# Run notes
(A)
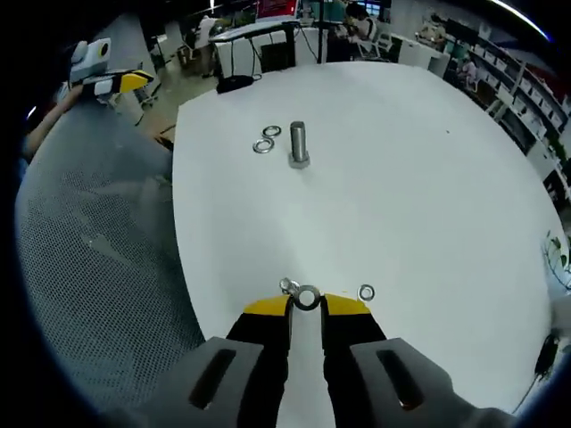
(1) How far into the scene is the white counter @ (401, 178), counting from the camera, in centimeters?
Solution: 26.4
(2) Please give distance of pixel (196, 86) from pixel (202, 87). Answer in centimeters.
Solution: 23.3
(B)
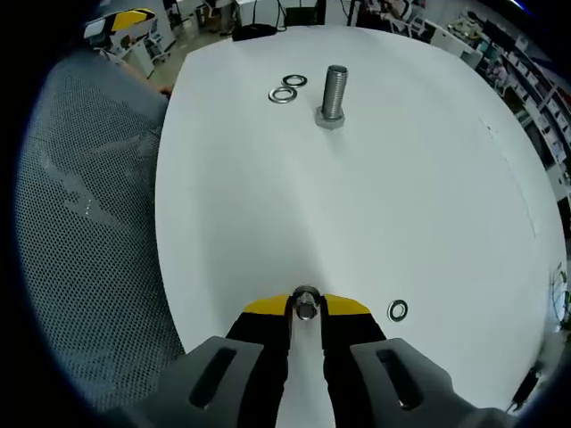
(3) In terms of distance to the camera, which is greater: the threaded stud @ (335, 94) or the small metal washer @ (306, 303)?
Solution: threaded stud
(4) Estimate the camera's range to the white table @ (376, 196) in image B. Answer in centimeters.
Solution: 16.2
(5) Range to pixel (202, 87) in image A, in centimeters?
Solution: 233.0
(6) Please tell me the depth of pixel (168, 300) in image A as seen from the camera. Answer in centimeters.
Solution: 18.0
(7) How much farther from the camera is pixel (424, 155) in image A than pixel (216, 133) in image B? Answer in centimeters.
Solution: 10.5
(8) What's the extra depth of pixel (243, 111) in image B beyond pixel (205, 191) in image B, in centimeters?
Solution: 3.6
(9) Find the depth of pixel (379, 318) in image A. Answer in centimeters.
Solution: 17.4
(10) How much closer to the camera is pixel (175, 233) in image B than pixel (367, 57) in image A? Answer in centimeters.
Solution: 156.8
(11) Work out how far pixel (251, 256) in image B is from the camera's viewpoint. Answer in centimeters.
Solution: 14.4
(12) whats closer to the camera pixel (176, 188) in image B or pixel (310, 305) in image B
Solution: pixel (310, 305) in image B
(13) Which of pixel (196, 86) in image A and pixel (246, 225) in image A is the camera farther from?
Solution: pixel (196, 86) in image A
